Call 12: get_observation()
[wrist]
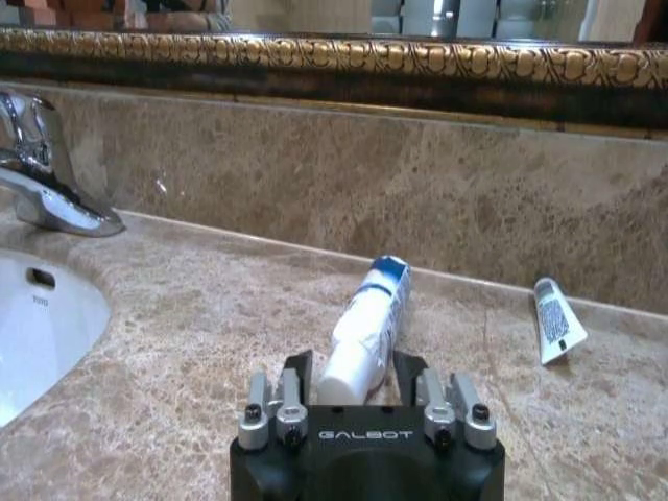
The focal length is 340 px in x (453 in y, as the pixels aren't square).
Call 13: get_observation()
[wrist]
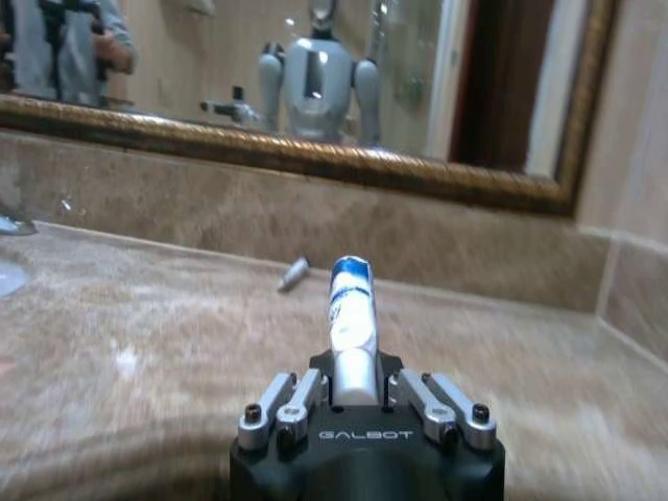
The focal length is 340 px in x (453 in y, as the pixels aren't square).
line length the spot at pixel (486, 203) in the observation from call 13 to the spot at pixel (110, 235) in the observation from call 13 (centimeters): 69.5
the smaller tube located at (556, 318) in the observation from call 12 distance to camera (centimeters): 26.9
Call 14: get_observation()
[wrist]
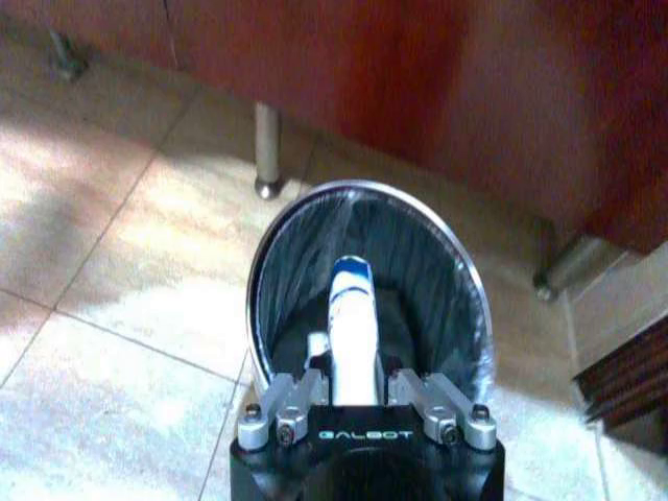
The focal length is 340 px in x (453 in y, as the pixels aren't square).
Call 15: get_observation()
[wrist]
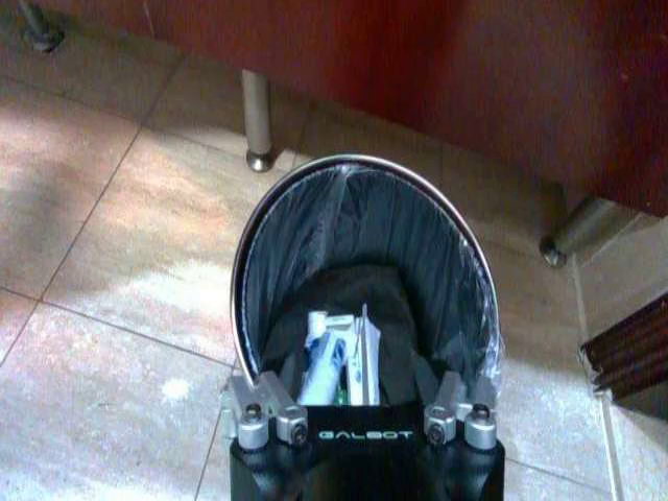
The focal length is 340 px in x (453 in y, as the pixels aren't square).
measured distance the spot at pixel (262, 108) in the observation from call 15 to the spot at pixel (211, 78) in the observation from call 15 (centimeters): 23.4
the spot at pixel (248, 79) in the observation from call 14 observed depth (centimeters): 52.2
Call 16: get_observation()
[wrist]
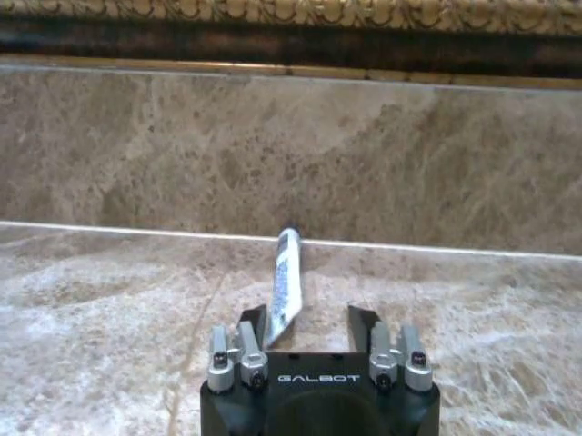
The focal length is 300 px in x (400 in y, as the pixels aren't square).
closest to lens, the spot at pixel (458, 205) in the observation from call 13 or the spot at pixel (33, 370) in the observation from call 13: spot at pixel (33, 370) in the observation from call 13
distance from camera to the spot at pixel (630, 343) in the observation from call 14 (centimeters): 52.7
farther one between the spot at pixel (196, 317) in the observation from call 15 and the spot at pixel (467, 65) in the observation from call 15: spot at pixel (196, 317) in the observation from call 15
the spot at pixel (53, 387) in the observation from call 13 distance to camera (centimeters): 30.2
